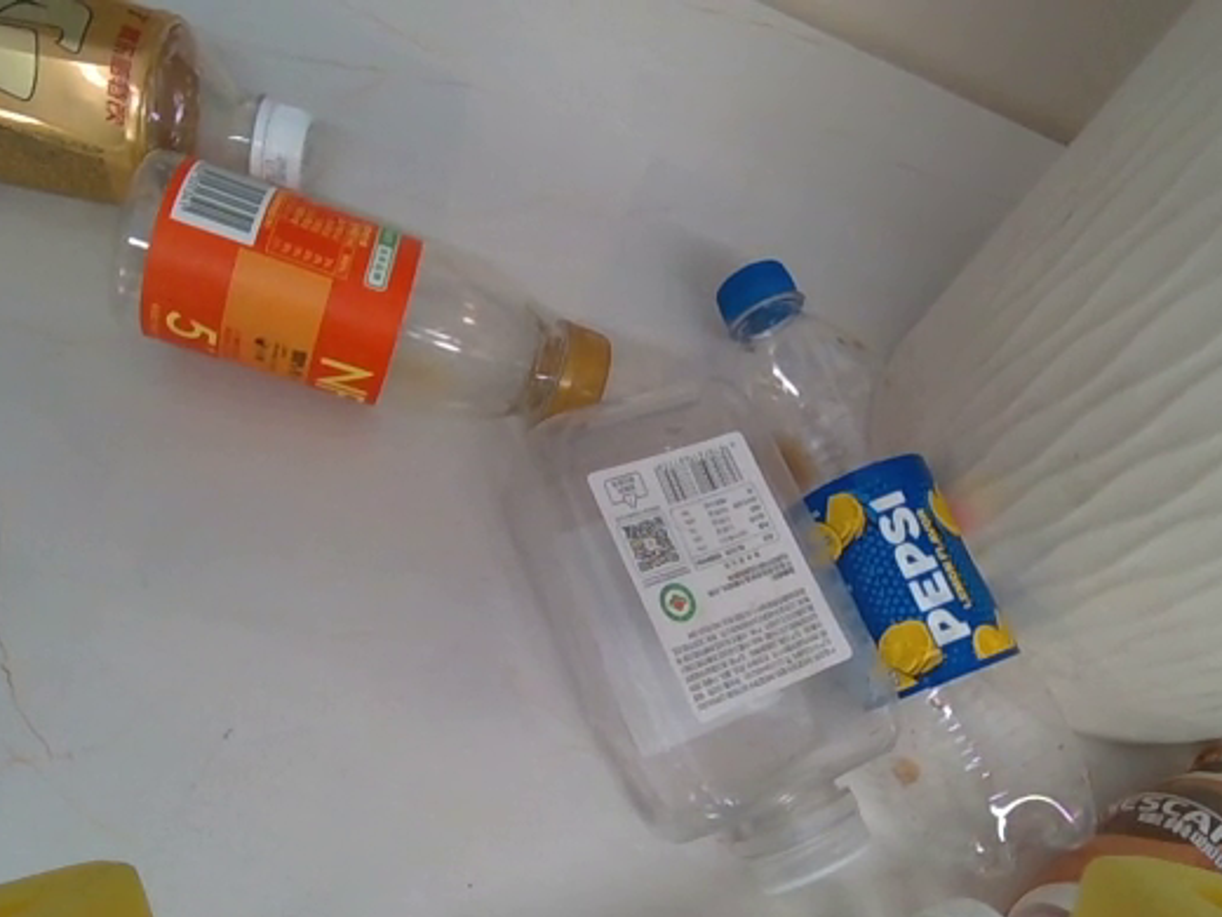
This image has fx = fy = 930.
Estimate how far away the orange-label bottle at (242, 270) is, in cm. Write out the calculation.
Physical span ~ 7.4 cm
Opposite edges: (151, 242), (403, 319)
Apparent span = sqrt((403 - 151)**2 + (319 - 242)**2) = 264 px
Depth = focal length * physical span / apparent span = 930 * 7.4 / 264 = 26.1 cm
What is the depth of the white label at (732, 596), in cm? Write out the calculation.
Physical span ~ 8.2 cm
Opposite edges: (668, 454), (775, 690)
Apparent span = sqrt((775 - 668)**2 + (690 - 454)**2) = 259 px
Depth = focal length * physical span / apparent span = 930 * 8.2 / 259 = 29.4 cm
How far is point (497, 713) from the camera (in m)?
0.303
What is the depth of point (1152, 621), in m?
0.288
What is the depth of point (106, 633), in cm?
27.8
